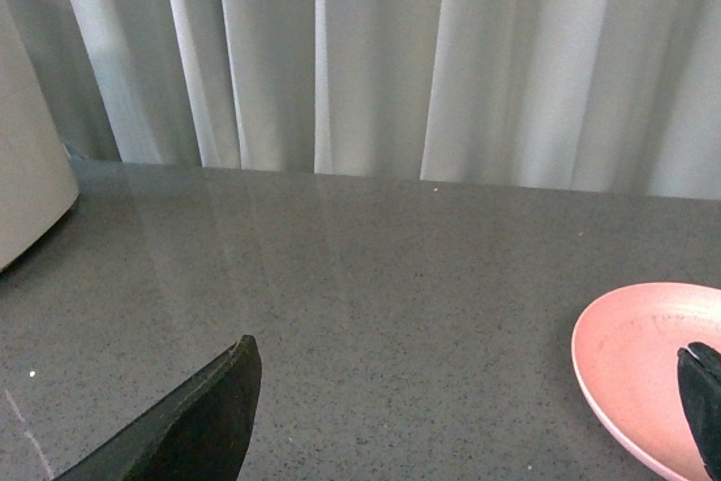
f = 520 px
What's the horizontal offset of the plate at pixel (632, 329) from the tool tip in this view?
=> It's 7.2 inches right.
How deep is the plate relative to the fingertips, in the gripper's pointing direction?
=> I'd say 11.3 inches.
